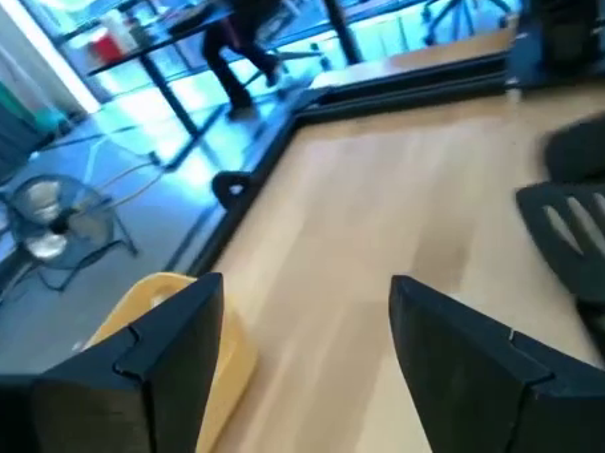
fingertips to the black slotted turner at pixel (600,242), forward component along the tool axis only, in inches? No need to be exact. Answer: about 8in
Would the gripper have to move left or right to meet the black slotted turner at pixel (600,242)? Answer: right
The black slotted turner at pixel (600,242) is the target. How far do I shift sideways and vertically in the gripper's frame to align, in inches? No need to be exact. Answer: right 9in, down 3in
